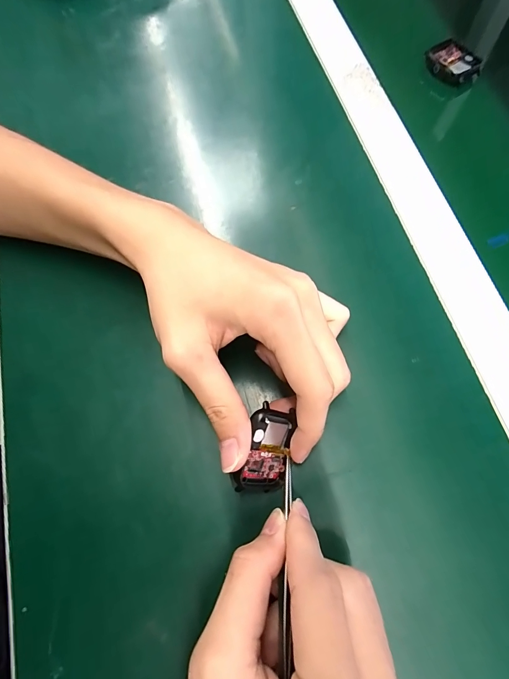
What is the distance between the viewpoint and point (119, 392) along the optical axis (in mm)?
223

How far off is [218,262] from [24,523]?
0.186m

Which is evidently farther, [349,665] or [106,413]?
[106,413]

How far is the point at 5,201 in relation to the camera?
0.766 feet

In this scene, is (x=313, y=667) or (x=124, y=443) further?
(x=124, y=443)

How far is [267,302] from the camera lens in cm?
16.4

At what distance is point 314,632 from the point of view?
117 mm

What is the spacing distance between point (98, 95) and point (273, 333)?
1.001ft

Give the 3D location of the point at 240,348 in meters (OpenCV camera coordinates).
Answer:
(-0.009, 0.007, 0.232)

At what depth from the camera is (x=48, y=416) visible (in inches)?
8.80

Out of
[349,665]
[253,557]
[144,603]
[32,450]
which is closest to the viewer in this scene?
[349,665]

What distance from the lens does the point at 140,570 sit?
0.604ft

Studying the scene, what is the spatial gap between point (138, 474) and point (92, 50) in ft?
1.282

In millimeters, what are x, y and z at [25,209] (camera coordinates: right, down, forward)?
(-143, -81, 231)

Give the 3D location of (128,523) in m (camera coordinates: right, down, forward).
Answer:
(-0.070, 0.104, 0.191)

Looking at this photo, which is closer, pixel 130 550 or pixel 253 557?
pixel 253 557

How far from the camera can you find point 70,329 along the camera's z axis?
24.5 centimetres

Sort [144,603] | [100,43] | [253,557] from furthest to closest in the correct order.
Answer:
[100,43] > [144,603] > [253,557]

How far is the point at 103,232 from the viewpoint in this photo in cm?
21.2

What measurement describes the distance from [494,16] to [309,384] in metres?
0.852

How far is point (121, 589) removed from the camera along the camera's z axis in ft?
0.597

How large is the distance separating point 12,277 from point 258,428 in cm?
21.8

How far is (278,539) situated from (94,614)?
0.110m
